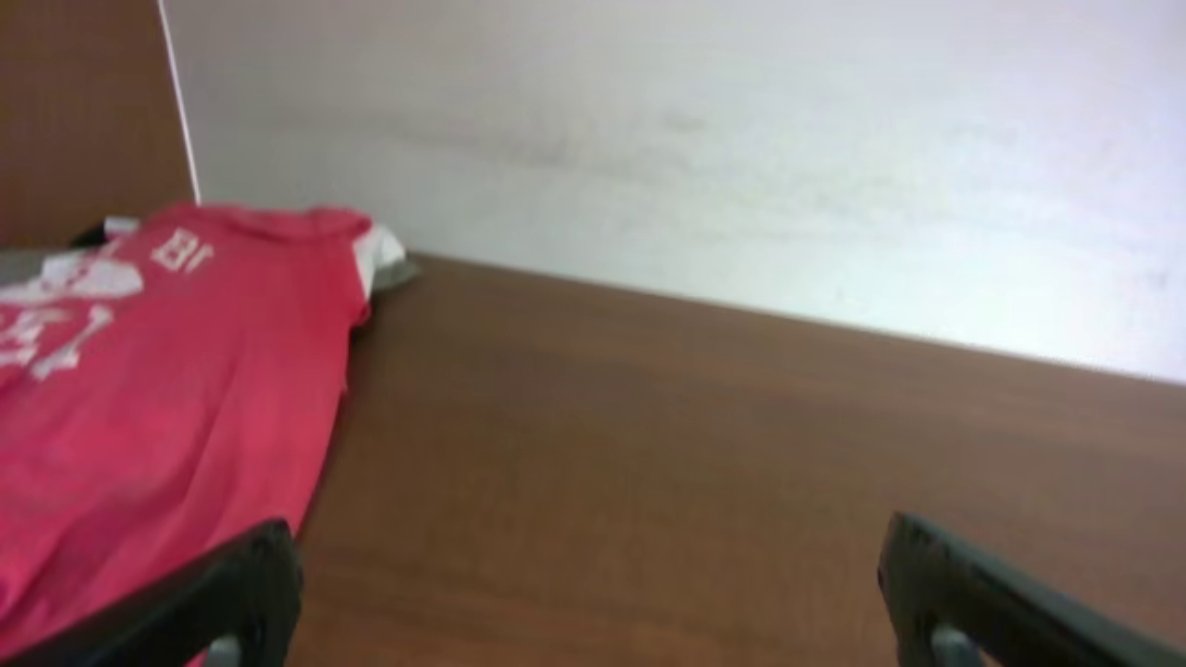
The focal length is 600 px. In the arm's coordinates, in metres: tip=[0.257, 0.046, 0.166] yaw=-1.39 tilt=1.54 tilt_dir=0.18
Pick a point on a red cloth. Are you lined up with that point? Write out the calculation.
Red cloth: pixel (175, 352)
Spot straight below the gripper: below the picture
Error right in the picture ≈ -0.241 m
Error up in the picture ≈ 0.247 m
Picture right, in the arm's axes = (cos(yaw), sin(yaw)) = (cos(-1.39), sin(-1.39)) = (0.180, -0.984)
Picture up, in the arm's axes = (-sin(yaw), cos(yaw)) = (0.984, 0.180)
Move = error right · picture right + error up · picture up = -0.241 · (0.180, -0.984) + 0.247 · (0.984, 0.180) = (0.200, 0.282) m
Goal = tip + move = (0.257, 0.046) + (0.200, 0.282) = (0.457, 0.328) m
Length of the move = √(0.200² + 0.282²) = 0.346 m
Lined up (within 0.02 m)? 0.346 ≥ 0.02, so no
